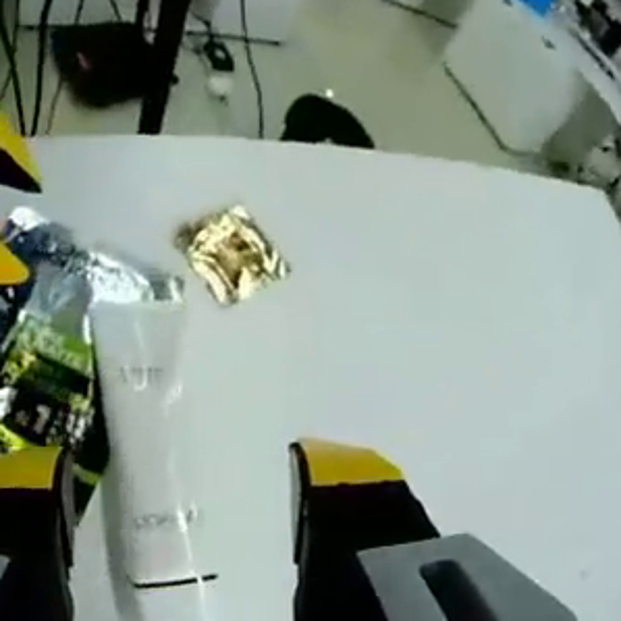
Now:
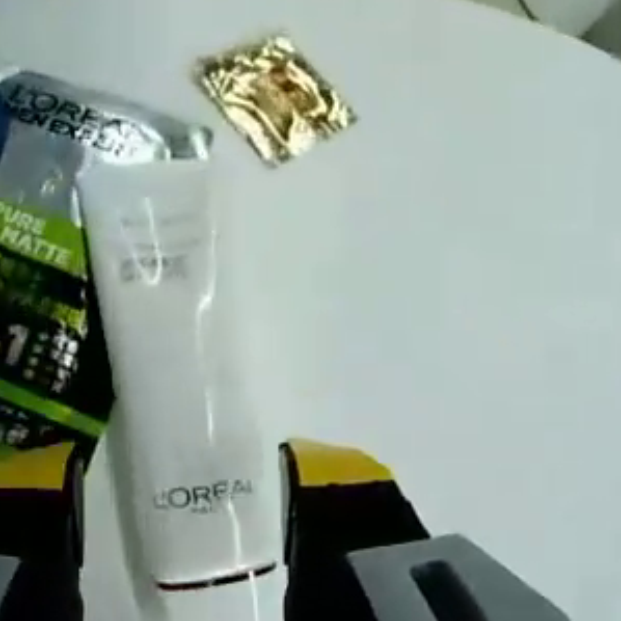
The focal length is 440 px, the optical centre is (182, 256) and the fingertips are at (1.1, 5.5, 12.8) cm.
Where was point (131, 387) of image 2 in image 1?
[122, 452]
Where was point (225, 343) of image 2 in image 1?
[187, 434]
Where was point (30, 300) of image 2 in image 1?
[52, 389]
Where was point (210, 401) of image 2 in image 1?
[173, 460]
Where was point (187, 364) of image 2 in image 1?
[161, 441]
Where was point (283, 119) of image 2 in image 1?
[235, 272]
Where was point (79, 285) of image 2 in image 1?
[87, 382]
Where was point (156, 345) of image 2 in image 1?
[140, 427]
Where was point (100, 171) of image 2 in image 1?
[105, 305]
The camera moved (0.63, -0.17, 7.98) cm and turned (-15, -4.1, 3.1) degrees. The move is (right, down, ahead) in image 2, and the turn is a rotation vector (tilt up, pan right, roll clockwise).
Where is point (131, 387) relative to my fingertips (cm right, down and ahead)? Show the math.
Same point in image 1: (122, 452)
Lens distortion: too large to triangulate
Estimated depth ≈ 14.2 cm
Right of the camera ≈ -1.7 cm
Down from the camera ≈ 4.4 cm
From the fingertips = (right, down, depth) - fingertips = (-1.7, 4.4, 14.2) - (1.1, 5.5, 12.8) = (-2.8, -1.1, 1.4) cm
Between the fingers? maybe
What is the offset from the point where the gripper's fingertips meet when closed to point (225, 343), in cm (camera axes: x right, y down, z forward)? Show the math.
Same point in image 1: (187, 434)
Lens distortion: too large to triangulate
Estimated depth ≈ 15.9 cm
Right of the camera = (x - centre x) × depth / focal length = (225 - 182) × 15.9 / 440 = 1.6 cm
Down from the camera = (y - centre y) × depth / focal length = (343 - 256) × 15.9 / 440 = 3.1 cm
From the fingertips = (right, down, depth) - fingertips = (1.6, 3.1, 15.9) - (1.1, 5.5, 12.8) = (0.5, -2.4, 3.1) cm
Between the fingers? no
